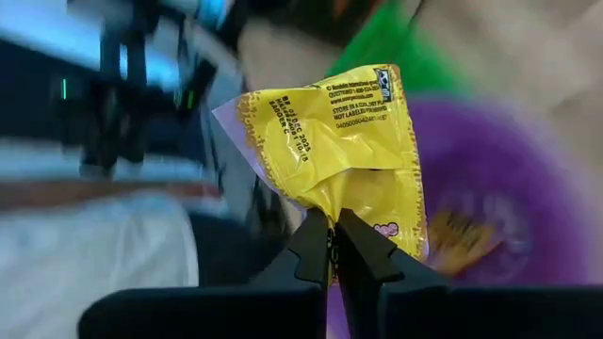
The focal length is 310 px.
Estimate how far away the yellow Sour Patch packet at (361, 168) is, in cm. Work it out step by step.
True size ≈ 5.4 cm
Opposite edges: (277, 188), (418, 156)
Size in pixels = √((418 - 277)² + (188 - 156)²) = 145 px
Depth = focal length · true size / size in pixels = 310 · 5.4 / 145 = 11.5 cm
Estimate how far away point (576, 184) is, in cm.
22.2
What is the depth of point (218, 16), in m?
0.643
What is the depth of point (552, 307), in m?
0.035
